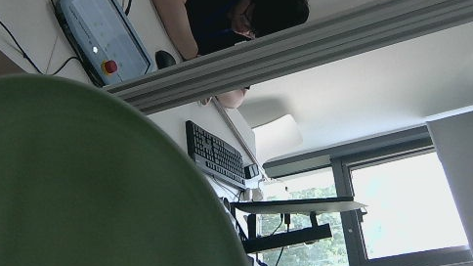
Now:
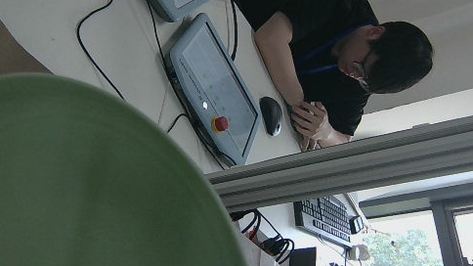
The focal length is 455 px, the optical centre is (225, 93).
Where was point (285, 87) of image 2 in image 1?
[181, 43]
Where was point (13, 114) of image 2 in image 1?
out of view
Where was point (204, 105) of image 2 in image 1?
[94, 49]
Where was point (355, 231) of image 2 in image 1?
[249, 176]
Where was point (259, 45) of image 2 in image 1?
[156, 5]
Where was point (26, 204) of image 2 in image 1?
out of view
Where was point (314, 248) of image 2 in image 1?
hidden
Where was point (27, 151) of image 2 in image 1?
out of view
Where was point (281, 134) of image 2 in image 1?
hidden
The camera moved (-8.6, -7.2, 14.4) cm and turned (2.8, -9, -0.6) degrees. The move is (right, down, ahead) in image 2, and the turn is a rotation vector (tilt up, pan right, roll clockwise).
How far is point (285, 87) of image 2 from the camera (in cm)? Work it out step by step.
Match in image 1: (181, 43)
Lens distortion: small
With the camera's turn undone = (181, 43) rotated by (-2.8, 9, 0.6) degrees = (253, 65)
Disparity in x = 253 - 285 = -32 px
Pixels from centre = 253 - 225 = 28 px
Depth = (focal length * move right - pixels from centre * move ahead) / disparity = (455 * (-8.6) - 28 * 14.4) / (-32) = (-3913 - 403.2) / (-32) = -4316.2 / (-32) = 134.9 cm
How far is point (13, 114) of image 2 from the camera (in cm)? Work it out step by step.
Match in image 1: out of view, so can't triangulate
Estimated depth ~ 19.0 cm
